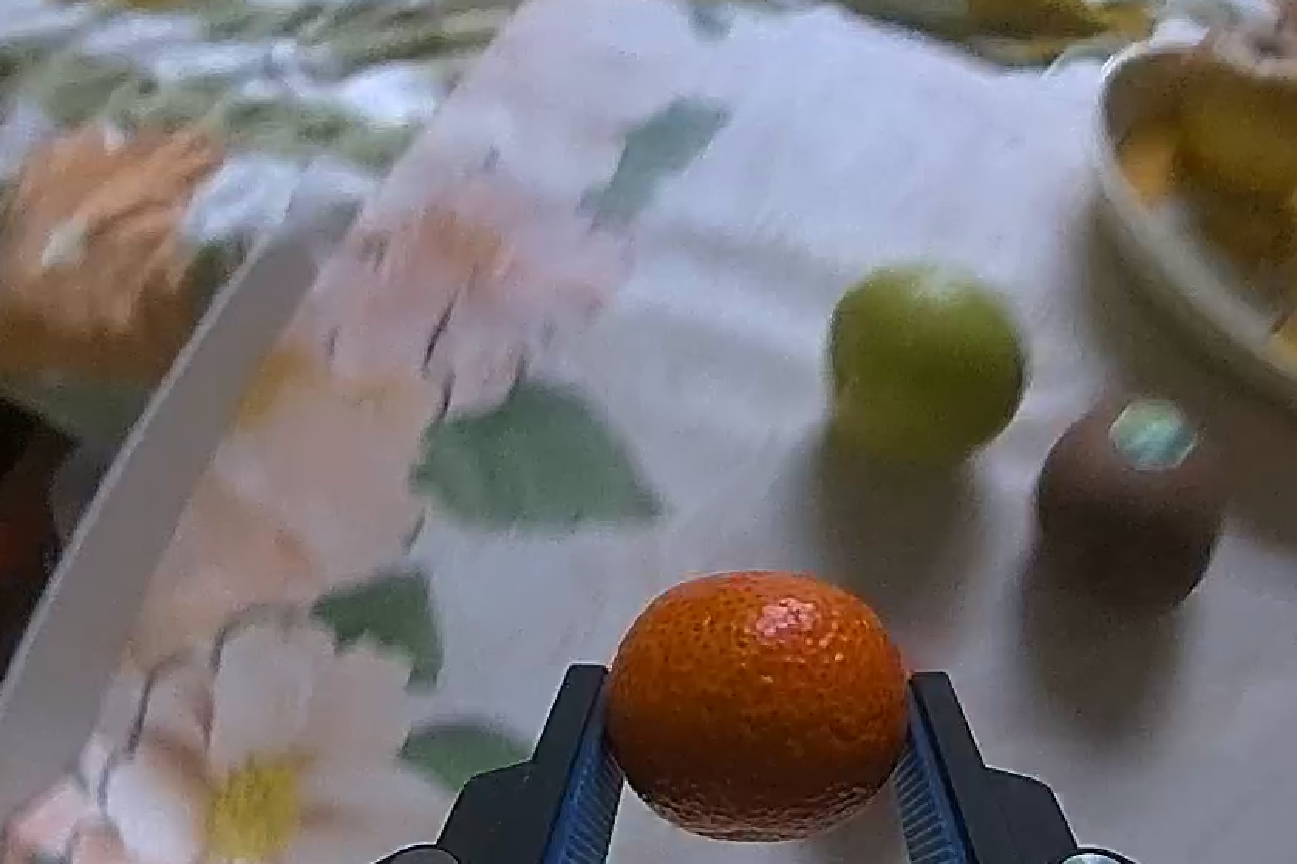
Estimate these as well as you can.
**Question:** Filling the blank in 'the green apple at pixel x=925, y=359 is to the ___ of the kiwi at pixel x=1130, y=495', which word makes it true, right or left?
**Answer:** Left

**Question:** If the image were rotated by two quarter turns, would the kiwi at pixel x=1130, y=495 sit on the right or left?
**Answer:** Left

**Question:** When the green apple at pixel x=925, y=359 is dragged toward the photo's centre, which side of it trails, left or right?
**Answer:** Right

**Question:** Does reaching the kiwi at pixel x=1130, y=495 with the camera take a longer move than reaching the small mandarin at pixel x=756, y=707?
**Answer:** Yes

